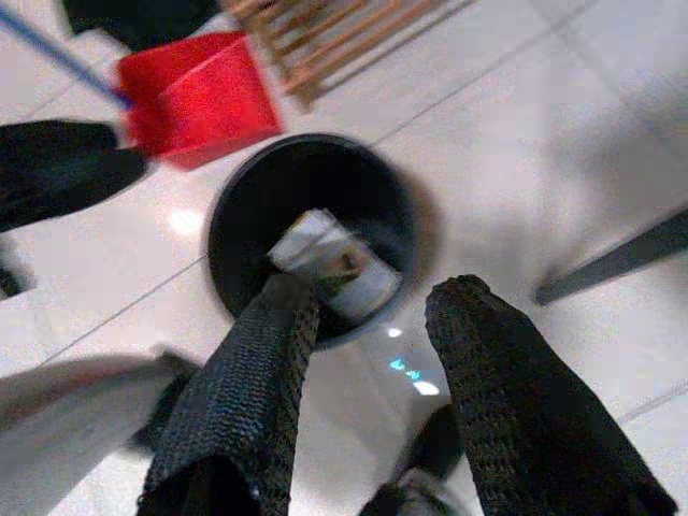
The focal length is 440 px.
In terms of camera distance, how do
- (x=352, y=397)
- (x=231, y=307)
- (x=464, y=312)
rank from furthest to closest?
1. (x=352, y=397)
2. (x=231, y=307)
3. (x=464, y=312)

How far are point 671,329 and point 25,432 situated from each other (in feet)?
2.281

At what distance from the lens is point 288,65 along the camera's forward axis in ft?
2.251

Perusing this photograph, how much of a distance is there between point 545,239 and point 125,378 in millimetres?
566

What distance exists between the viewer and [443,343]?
0.094 metres

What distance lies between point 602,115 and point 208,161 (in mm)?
665

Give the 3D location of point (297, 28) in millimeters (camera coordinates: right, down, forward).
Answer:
(-87, -421, 805)

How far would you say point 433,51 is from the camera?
2.373ft

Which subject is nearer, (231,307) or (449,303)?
(449,303)

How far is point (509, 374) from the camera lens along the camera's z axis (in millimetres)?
67

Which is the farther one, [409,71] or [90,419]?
[409,71]

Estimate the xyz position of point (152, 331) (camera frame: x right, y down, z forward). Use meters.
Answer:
(-0.350, 0.141, 0.789)

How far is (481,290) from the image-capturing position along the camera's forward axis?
9.1 centimetres

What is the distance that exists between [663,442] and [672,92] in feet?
1.581

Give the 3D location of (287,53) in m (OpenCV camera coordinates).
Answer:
(-0.096, -0.341, 0.735)

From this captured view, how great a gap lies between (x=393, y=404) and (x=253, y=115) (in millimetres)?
560

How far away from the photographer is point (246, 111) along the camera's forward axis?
805 millimetres

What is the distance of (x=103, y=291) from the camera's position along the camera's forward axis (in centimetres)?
83.3

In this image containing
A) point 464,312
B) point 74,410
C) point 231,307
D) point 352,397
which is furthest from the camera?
point 352,397

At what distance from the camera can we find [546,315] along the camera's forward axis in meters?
0.619

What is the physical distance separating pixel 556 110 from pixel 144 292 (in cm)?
77.1

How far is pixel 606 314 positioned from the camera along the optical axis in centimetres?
59.7

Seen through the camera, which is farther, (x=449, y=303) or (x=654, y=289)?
(x=654, y=289)
